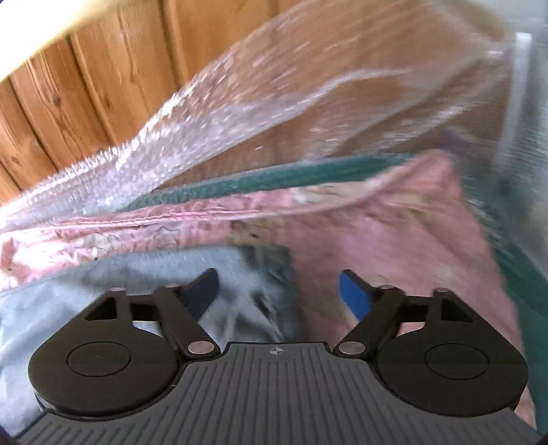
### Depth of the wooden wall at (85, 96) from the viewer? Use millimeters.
The wooden wall at (85, 96) sits about 146 mm away.

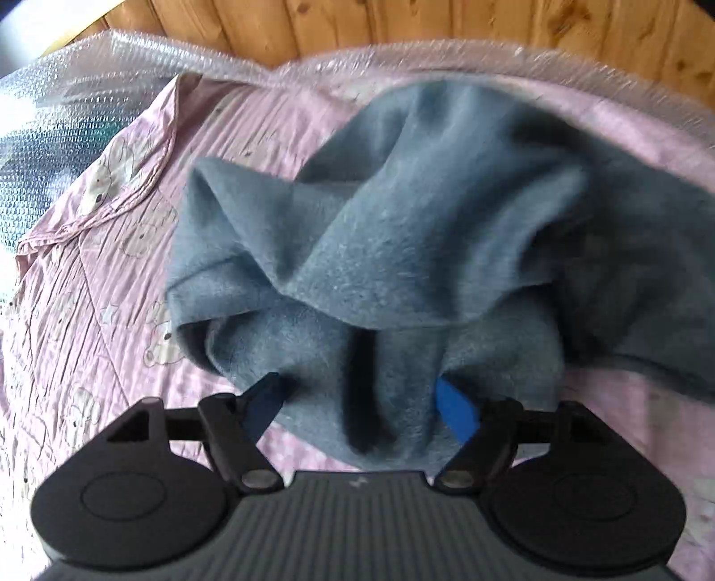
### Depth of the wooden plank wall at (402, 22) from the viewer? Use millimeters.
The wooden plank wall at (402, 22) sits about 256 mm away.

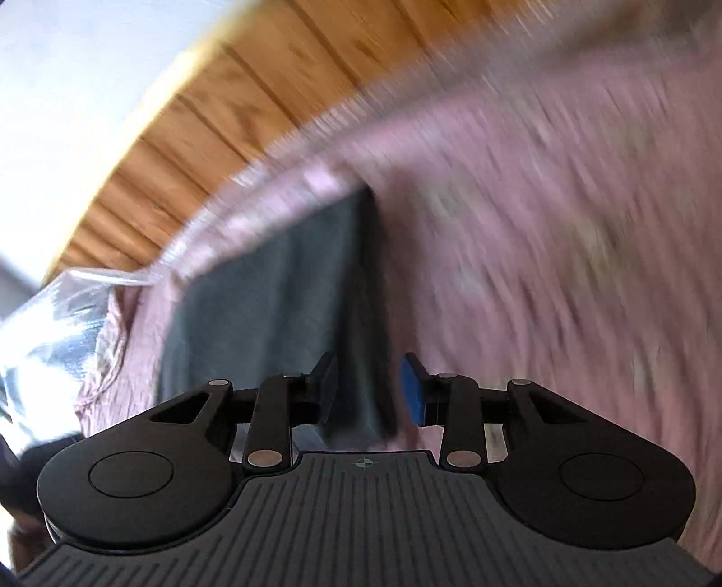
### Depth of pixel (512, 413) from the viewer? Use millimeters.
Pixel (512, 413) sits about 80 mm away.

